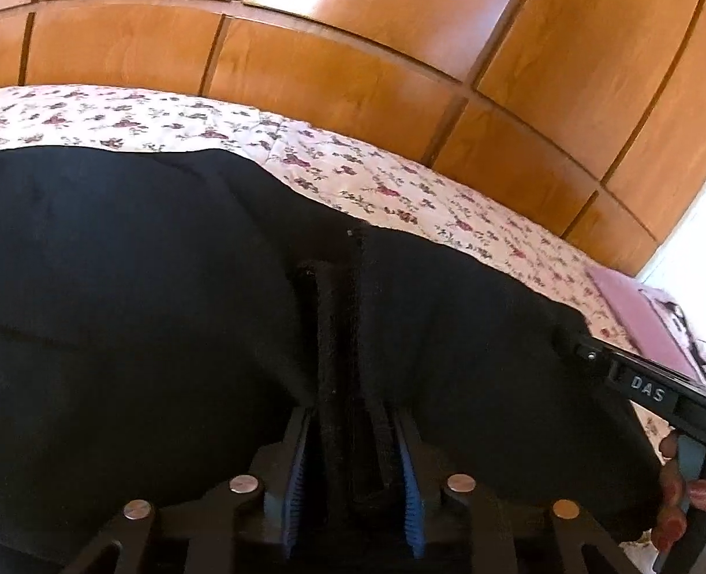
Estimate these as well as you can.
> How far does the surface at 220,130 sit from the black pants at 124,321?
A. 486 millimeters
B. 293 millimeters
B
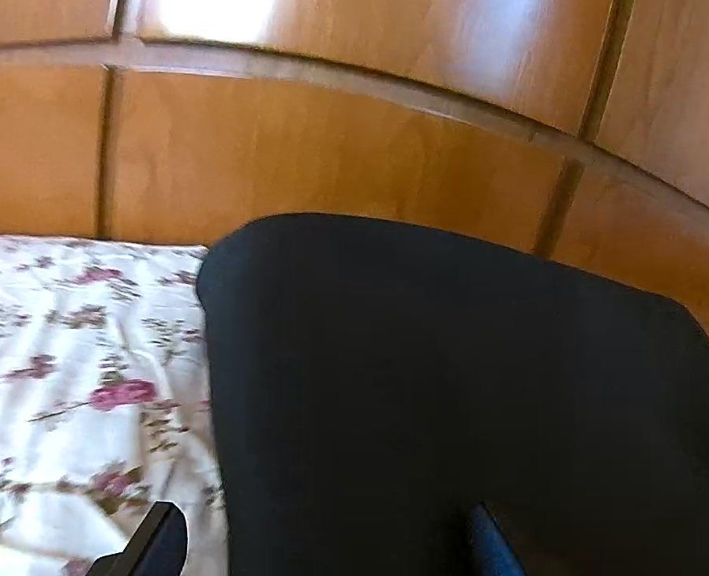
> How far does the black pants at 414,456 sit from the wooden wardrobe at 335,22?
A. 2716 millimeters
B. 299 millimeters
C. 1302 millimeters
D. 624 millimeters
B
